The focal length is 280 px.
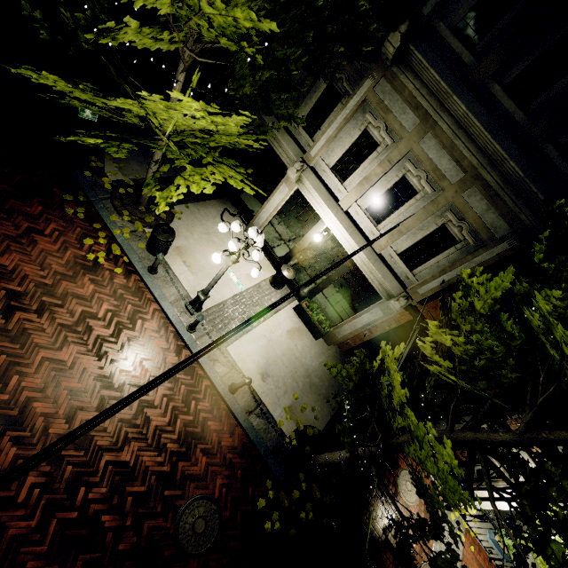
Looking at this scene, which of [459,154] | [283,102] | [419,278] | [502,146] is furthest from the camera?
[419,278]

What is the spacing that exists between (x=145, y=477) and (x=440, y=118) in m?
9.97

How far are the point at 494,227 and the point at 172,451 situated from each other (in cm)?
889

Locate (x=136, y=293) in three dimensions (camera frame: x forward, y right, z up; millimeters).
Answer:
(7641, -3976, -251)

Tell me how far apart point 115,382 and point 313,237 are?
6.85 m

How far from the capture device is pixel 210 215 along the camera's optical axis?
10.5 meters

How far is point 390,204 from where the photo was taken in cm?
779

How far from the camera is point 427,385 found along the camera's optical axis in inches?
168

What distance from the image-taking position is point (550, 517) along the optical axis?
349 cm

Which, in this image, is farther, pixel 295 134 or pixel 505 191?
pixel 295 134

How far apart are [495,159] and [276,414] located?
811 cm

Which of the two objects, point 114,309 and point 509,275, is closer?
point 509,275

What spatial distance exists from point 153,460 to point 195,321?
3.13 metres

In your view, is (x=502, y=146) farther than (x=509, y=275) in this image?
Yes

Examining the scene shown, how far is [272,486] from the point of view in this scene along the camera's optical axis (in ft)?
23.6

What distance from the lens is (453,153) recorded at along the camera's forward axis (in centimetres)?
643

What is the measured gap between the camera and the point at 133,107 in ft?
16.0

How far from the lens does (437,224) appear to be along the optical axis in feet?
23.8

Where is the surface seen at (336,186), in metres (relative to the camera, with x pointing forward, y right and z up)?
(8.52, 1.58, 2.91)

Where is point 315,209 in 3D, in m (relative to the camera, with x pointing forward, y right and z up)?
(8.95, 0.99, 2.33)

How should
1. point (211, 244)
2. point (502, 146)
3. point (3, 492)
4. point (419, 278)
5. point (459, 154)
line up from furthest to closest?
point (211, 244)
point (419, 278)
point (459, 154)
point (502, 146)
point (3, 492)

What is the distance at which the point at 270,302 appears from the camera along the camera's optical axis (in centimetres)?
1005

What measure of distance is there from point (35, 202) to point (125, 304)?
138 inches
